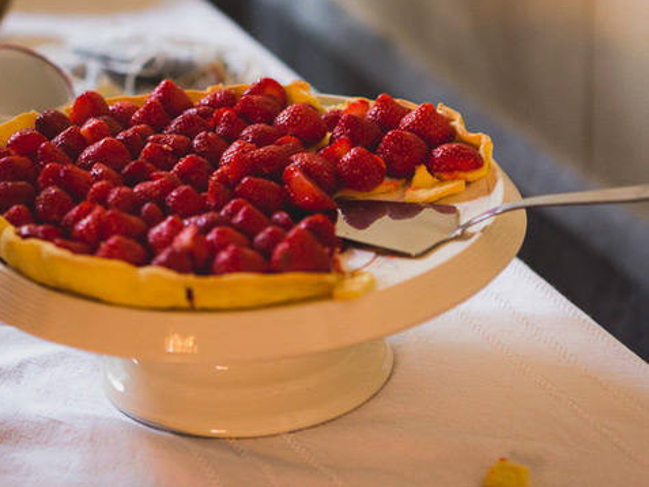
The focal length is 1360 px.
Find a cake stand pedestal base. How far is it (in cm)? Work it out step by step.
Location: (246, 392)
Edge pixels: (110, 400), (385, 381)
Span in pixels = √((385 − 110)² + (400 − 381)²) = 276 px
Physical span ≈ 15.5 cm
Depth = focal length × physical span ÷ span in pixels = 1360 × 15.5 ÷ 276 = 76.4 cm
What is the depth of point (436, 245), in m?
0.725
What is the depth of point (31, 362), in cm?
83.9
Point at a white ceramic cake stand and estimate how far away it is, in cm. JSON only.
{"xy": [255, 340], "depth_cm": 67.8}
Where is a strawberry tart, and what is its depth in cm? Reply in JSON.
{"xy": [206, 188], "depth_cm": 77.4}
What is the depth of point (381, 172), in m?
0.783
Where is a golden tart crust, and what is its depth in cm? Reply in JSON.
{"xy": [173, 282], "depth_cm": 68.3}
